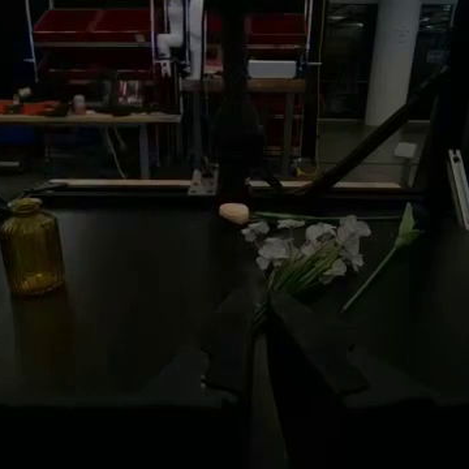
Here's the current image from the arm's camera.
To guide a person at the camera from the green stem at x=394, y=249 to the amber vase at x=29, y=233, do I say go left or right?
left
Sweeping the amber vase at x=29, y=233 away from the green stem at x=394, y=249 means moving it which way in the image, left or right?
left
